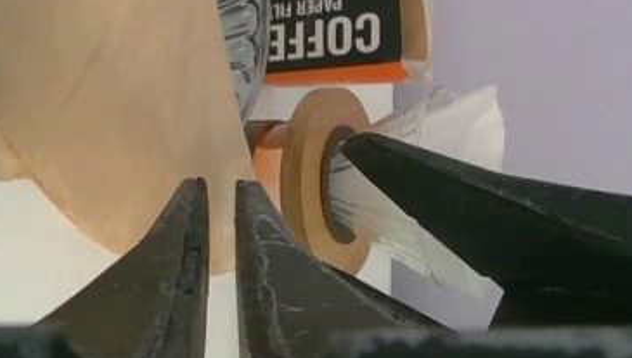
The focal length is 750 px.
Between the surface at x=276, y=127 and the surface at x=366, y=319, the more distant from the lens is the surface at x=276, y=127.
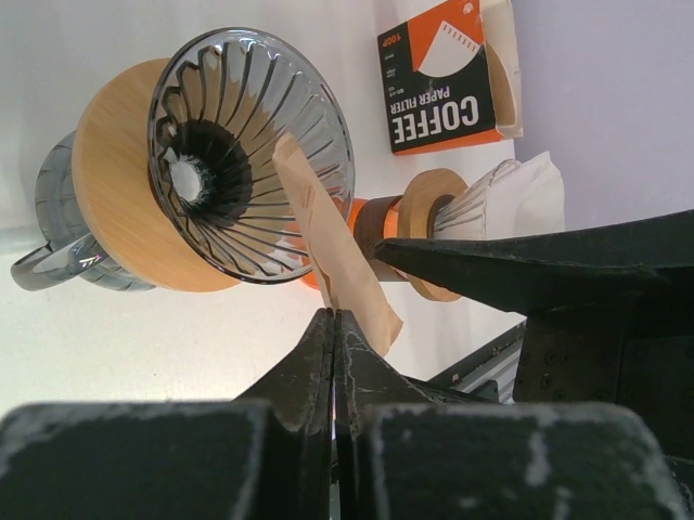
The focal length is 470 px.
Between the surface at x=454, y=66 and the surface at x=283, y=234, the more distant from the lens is the surface at x=454, y=66.
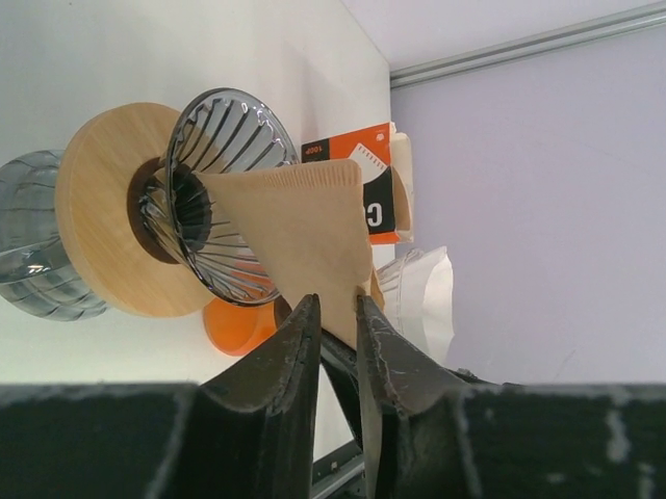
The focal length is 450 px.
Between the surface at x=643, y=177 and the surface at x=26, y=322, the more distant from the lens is the surface at x=643, y=177.
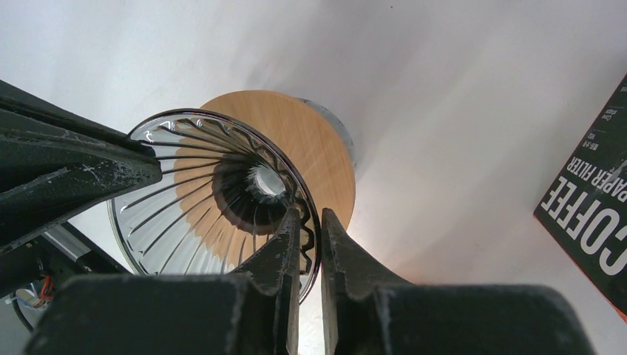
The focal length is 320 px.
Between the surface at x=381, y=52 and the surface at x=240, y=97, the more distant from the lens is the surface at x=381, y=52.
